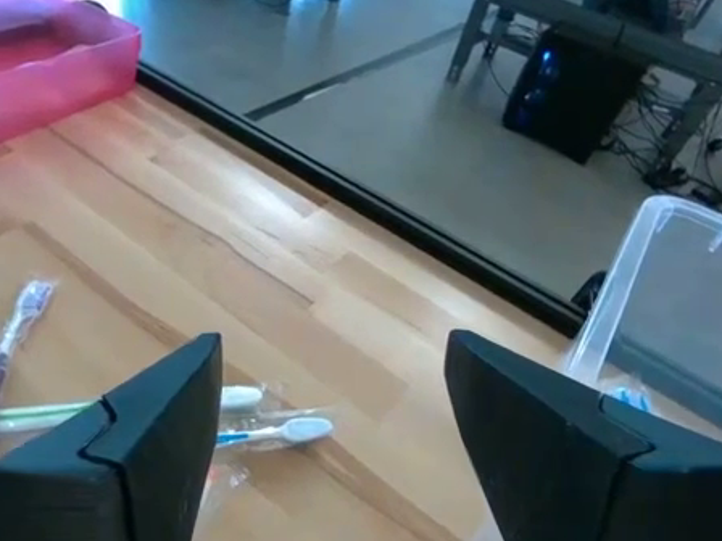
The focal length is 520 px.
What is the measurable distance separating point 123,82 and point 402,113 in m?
2.197

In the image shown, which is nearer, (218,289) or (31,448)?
(31,448)

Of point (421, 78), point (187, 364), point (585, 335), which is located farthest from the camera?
point (421, 78)

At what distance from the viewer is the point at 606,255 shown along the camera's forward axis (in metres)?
2.170

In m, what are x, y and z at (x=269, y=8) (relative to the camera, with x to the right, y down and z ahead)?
(-0.580, -1.658, 3.258)

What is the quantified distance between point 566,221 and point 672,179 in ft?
2.712

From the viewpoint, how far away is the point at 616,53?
242.4 centimetres

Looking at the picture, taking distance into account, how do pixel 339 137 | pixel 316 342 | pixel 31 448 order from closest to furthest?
1. pixel 31 448
2. pixel 316 342
3. pixel 339 137

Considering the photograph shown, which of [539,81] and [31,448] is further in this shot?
[539,81]

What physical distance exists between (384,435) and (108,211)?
29.3 centimetres

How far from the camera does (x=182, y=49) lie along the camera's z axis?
2580mm

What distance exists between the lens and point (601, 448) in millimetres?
66

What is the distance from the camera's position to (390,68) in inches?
117.28

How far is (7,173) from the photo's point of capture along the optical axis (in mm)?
430

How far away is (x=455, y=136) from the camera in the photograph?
259.2 cm

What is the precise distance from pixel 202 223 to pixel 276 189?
92 millimetres

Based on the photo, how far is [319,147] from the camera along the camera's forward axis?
2233 mm

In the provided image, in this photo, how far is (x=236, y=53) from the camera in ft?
8.782

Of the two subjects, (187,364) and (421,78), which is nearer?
(187,364)

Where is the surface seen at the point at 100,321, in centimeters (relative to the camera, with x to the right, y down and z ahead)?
(-18.4, 3.6, 35.1)

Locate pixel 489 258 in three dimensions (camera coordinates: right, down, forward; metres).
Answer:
(0.114, -0.011, 0.493)

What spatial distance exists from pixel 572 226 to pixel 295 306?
2083mm

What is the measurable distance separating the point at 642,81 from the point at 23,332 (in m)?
2.749
